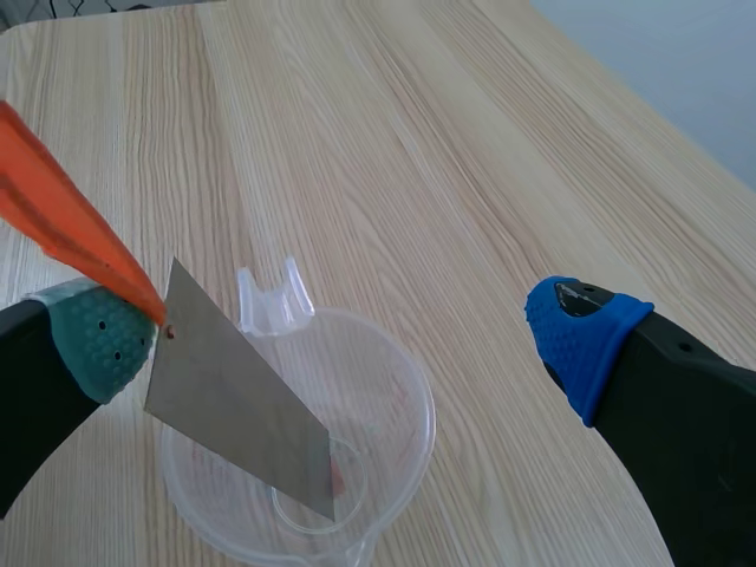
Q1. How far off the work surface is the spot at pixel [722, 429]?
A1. 18.3 cm

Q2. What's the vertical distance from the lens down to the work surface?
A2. 24.7 cm

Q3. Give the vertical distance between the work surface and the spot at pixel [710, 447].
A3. 17.9 cm

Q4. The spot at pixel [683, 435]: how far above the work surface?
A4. 17.5 cm

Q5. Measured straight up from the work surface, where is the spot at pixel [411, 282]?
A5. 0.0 cm

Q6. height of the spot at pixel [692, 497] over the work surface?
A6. 17.0 cm

